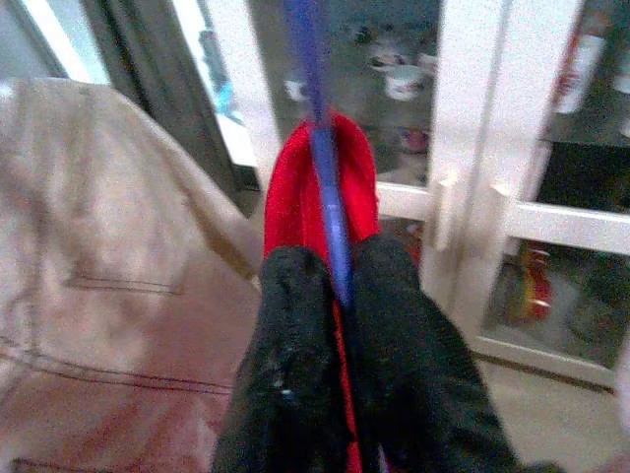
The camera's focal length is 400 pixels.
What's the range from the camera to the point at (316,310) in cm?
Its depth is about 7.1 centimeters.
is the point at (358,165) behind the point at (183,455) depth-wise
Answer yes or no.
No
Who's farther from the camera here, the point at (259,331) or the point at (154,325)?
The point at (154,325) is further away.
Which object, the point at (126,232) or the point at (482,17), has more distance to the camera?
That would be the point at (482,17).
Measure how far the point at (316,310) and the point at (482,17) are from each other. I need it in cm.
Somewhere around 43.6 centimeters.
